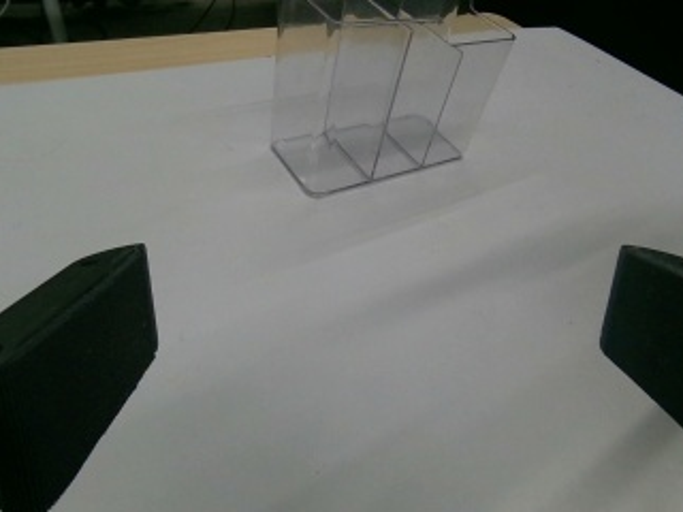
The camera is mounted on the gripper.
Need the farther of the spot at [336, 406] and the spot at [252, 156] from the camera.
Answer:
The spot at [252, 156] is further away.
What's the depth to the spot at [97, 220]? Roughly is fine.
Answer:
Maybe 0.24 m.
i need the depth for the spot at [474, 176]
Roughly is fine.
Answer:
I'd say 0.32 m.
